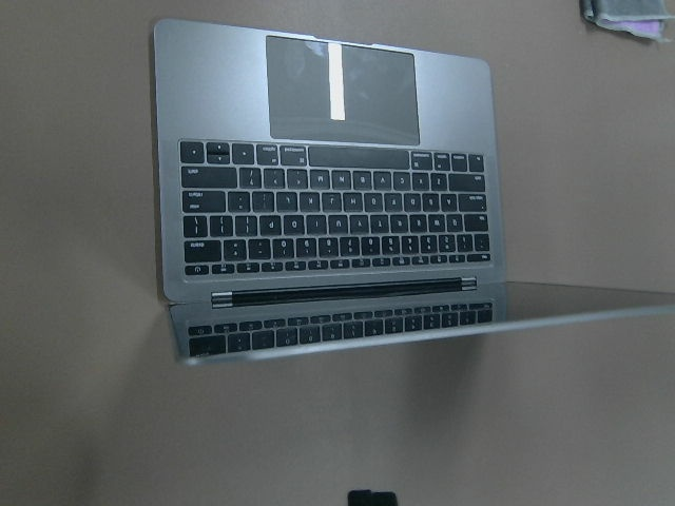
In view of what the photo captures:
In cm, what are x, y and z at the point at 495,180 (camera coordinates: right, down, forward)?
(14.9, -7.1, 46.5)

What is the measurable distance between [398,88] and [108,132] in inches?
9.46

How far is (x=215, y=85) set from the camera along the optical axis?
377 millimetres

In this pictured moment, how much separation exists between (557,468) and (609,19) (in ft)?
1.56

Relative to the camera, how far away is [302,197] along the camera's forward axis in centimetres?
39.4

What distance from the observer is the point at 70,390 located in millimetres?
336

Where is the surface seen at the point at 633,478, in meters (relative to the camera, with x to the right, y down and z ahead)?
(0.311, 0.234, 0.514)

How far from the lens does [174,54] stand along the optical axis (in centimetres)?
36.9

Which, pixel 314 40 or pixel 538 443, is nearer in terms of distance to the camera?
pixel 314 40

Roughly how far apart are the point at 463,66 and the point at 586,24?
0.18 meters

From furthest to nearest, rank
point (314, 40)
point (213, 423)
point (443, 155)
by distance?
point (443, 155) → point (314, 40) → point (213, 423)

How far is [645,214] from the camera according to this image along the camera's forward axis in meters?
0.55

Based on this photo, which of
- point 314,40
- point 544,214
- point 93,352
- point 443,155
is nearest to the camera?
point 93,352

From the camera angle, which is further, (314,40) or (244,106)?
(314,40)

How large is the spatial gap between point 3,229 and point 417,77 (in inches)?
13.66

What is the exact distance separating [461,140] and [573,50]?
0.19 meters

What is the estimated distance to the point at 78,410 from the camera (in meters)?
0.34

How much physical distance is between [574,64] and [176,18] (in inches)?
15.90

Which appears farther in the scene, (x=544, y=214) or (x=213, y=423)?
(x=544, y=214)

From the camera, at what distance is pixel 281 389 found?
1.272ft

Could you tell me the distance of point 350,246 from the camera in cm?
40.7

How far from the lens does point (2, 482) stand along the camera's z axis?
1.046ft

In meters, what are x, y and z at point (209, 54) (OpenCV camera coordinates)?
(-0.099, -0.155, 0.377)
